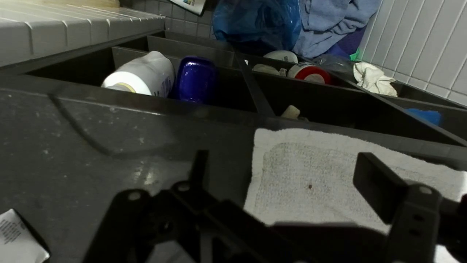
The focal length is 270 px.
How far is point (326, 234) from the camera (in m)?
0.090
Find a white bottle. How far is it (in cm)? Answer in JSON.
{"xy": [145, 77], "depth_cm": 34.2}
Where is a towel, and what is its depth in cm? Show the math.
Pixel: (372, 79)
Edge pixels: (353, 69), (395, 90)
Size in the image = sqrt((395 - 353)**2 + (90 - 69)**2) = 47 px
Real size ~ 13.0 cm
Depth = focal length * real size / size in the image = 270 * 13.0 / 47 = 74.7 cm
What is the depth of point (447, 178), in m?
0.251
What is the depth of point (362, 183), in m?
0.151
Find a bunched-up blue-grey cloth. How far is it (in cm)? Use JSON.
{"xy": [333, 17], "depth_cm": 97.6}
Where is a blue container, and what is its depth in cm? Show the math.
Pixel: (197, 77)
Edge pixels: (177, 75), (215, 84)
Size in the image = sqrt((215 - 177)**2 + (84 - 75)**2) = 39 px
Real size ~ 7.1 cm
Depth = focal length * real size / size in the image = 270 * 7.1 / 39 = 49.2 cm
